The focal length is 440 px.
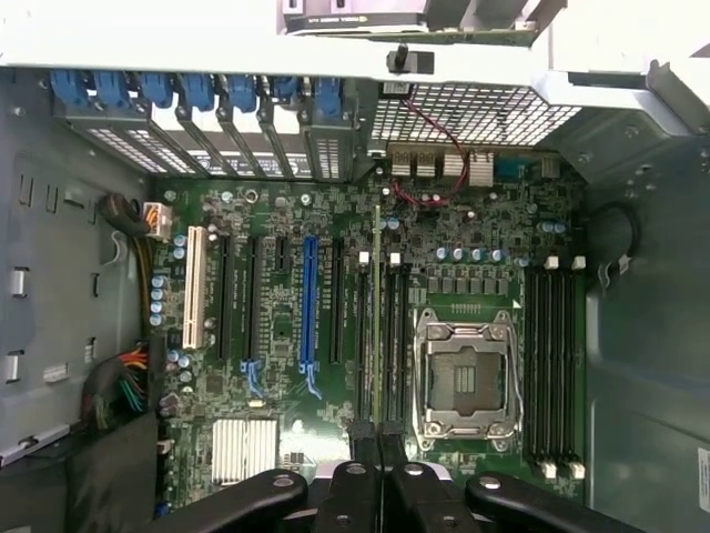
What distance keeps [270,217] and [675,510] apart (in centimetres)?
30.6

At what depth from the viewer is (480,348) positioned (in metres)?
0.32

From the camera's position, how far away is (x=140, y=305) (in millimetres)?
317

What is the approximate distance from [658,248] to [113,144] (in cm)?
32.6

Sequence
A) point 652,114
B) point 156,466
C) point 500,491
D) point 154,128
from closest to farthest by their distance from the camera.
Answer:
point 500,491, point 652,114, point 154,128, point 156,466

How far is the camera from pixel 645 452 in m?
0.26

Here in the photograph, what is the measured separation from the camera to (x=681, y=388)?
0.24m

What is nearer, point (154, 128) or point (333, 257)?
point (154, 128)

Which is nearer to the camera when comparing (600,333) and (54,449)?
(54,449)

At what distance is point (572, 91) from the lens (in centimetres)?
19.6

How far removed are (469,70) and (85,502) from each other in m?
0.27

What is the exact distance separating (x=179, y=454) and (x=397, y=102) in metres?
0.28

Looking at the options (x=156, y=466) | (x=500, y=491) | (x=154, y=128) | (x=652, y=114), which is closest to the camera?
(x=500, y=491)

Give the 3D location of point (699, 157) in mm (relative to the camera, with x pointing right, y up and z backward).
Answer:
(173, 57, -216)

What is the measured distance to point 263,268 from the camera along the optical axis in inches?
12.67

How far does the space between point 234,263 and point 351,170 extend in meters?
0.11

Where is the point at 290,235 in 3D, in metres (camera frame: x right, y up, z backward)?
(-0.047, 0.026, -0.324)

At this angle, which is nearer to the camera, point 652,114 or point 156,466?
point 652,114

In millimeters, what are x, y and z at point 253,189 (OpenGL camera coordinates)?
(-75, 61, -326)

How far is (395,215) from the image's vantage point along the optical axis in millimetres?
327

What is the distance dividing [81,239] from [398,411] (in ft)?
0.77

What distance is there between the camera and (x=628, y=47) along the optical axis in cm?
36.0

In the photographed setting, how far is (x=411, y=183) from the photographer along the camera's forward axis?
0.33 meters
